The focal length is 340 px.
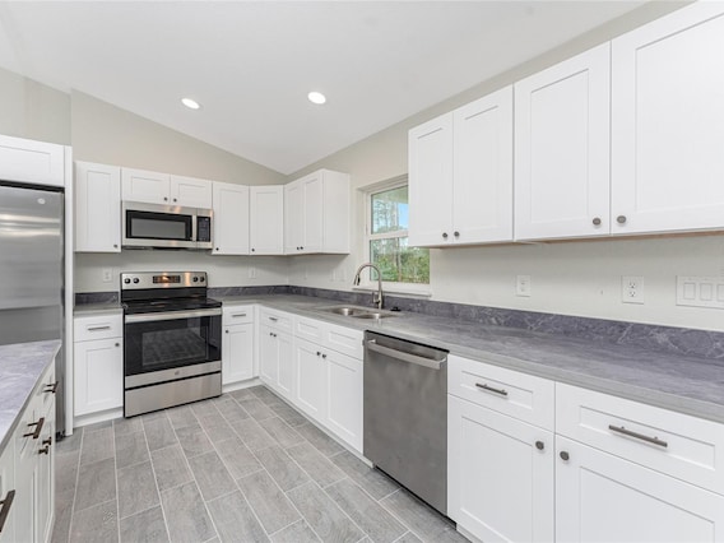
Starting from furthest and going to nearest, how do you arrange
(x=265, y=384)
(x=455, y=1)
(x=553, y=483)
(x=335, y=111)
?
(x=265, y=384)
(x=335, y=111)
(x=455, y=1)
(x=553, y=483)

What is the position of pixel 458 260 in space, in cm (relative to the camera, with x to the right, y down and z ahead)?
(67, -7, 234)

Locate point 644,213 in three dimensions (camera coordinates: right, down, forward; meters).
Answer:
(1.06, -0.22, 1.28)

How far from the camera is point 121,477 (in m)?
1.95

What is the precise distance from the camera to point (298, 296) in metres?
3.93

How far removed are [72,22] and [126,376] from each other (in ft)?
8.43

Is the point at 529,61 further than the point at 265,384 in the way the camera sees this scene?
No

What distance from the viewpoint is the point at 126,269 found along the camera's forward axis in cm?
327

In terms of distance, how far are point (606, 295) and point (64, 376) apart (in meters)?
3.50

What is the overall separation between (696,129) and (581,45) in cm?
88

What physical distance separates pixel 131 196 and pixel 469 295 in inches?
118

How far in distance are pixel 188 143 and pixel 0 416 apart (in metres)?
3.47

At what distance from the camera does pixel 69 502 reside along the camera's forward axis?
173 centimetres

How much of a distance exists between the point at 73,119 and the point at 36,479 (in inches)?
127

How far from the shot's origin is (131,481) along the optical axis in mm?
1921

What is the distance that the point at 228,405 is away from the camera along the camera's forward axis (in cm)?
294

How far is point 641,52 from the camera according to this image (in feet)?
4.17

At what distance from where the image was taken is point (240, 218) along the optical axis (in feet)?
12.0

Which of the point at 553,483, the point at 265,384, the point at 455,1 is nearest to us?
the point at 553,483

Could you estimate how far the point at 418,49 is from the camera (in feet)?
6.68

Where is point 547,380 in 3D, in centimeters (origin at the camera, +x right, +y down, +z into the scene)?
(67, 39, 122)

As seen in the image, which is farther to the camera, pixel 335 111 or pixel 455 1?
pixel 335 111
